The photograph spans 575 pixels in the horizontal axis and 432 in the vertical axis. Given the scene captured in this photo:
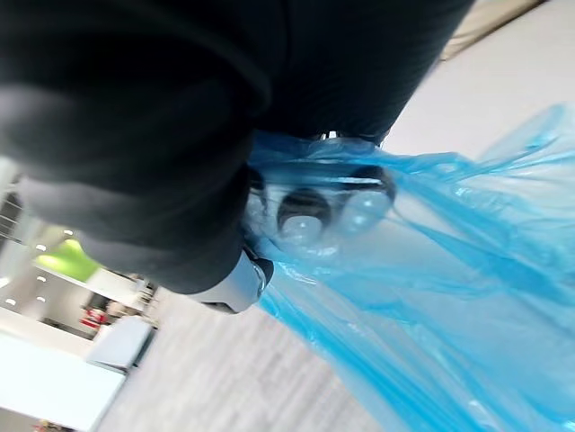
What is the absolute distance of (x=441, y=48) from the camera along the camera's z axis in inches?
2.45

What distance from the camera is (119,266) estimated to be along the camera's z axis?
6.7 cm

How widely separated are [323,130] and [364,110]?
0.036ft

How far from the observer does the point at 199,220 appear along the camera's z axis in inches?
2.53

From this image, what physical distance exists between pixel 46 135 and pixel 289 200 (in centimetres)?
7.2

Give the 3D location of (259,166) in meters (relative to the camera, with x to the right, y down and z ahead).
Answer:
(-0.006, -0.018, 0.082)

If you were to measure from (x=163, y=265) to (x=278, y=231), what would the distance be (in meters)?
0.052

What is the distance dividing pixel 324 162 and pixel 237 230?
0.033m

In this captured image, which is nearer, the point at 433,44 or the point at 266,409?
the point at 433,44

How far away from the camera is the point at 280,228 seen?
11.1cm

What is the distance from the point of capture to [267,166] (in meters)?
0.084

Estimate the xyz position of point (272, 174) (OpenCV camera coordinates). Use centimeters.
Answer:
(-0.2, -1.6, 8.5)

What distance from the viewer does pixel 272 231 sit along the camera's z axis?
0.112m

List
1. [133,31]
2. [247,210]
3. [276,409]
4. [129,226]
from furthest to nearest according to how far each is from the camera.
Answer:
[276,409] > [247,210] > [129,226] > [133,31]

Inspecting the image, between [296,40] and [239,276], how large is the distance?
0.078 meters

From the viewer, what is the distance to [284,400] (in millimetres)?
977

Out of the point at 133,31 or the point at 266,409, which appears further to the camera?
the point at 266,409

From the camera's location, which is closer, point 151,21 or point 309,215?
point 151,21

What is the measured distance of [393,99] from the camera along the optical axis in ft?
0.221

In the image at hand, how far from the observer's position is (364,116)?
0.069 meters

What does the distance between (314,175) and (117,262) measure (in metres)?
0.064

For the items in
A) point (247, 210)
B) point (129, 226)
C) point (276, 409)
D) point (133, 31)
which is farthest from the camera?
point (276, 409)

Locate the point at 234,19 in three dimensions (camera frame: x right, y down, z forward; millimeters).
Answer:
(-7, -32, 42)
